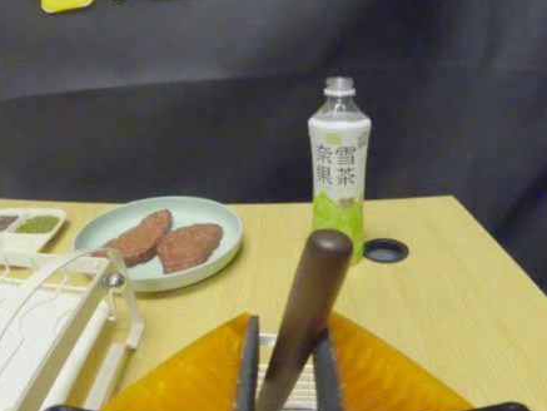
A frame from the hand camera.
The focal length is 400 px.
Q: How far would I have to move to get from the pale green plate at pixel (214,217) to the small divided tray at pixel (14,226) in a straight line?
a. 30.0 cm
b. 97.4 cm
c. 54.1 cm
A: a
Q: Range to the spoon at pixel (304,310)?
a. 24.3 cm
b. 11.5 cm
A: b
Q: What's the camera-distance offset of the drink bottle at pixel (338,168) beyond the point at (408,401)?
a. 47.9 cm
b. 14.5 cm
c. 26.4 cm
A: c
